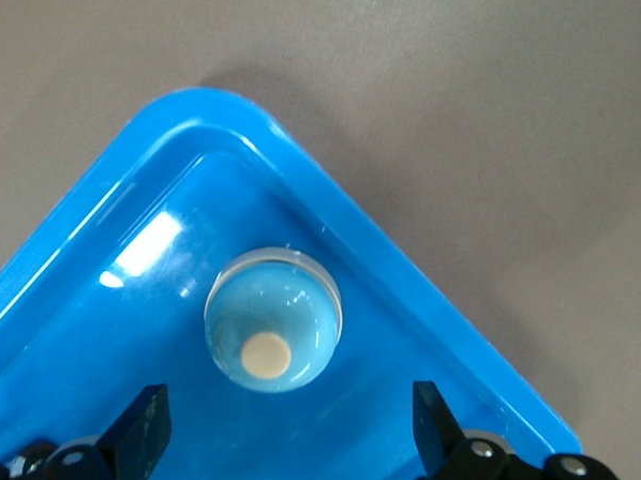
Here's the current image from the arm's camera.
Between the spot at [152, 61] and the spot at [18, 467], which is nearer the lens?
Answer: The spot at [152, 61].
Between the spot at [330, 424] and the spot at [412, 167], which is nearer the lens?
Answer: The spot at [412, 167].
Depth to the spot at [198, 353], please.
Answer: 21 centimeters.
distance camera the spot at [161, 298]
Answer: 20 centimeters.
